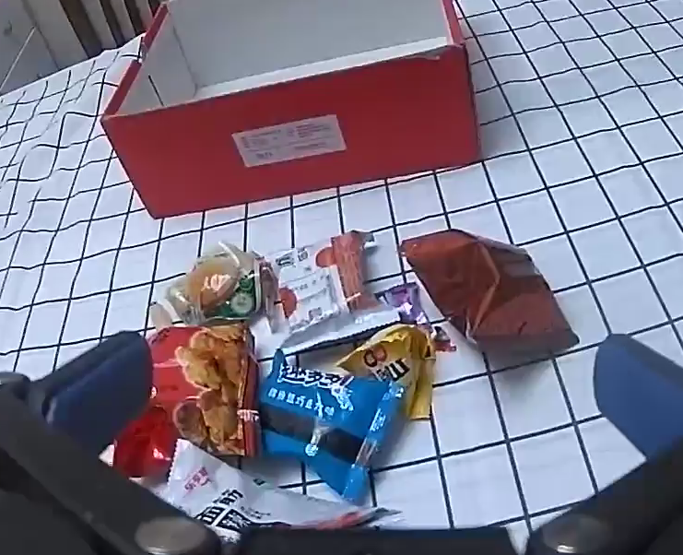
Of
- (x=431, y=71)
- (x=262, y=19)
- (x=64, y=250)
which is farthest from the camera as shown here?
(x=262, y=19)

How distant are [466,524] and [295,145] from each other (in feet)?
0.980

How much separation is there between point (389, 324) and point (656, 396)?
31.1 centimetres

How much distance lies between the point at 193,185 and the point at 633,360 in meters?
0.468

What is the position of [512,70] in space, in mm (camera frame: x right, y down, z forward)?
(156, -186, 588)

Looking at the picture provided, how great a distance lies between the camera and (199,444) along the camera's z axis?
0.372 metres

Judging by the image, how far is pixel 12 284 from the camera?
55.6 centimetres

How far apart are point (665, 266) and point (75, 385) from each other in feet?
1.277

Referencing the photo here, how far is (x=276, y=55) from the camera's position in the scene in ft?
2.193

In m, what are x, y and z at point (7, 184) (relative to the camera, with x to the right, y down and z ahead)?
(-0.357, -0.088, 0.666)

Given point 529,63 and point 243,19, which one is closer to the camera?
point 529,63

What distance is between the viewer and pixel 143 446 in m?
0.384

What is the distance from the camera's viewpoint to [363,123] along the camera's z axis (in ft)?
1.601

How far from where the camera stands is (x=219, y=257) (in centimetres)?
46.8

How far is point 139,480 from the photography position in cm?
39.9

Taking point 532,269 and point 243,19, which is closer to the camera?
point 532,269

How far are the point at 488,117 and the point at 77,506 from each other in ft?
1.744

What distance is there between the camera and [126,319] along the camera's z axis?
1.641ft

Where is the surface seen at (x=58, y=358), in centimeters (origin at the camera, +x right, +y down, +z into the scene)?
(-21.4, 6.6, 48.9)

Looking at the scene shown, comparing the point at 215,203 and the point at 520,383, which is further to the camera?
the point at 215,203

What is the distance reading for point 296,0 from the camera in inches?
24.64

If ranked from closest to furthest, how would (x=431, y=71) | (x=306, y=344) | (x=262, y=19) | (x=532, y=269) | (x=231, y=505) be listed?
(x=231, y=505), (x=532, y=269), (x=306, y=344), (x=431, y=71), (x=262, y=19)

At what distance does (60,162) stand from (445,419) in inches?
19.81
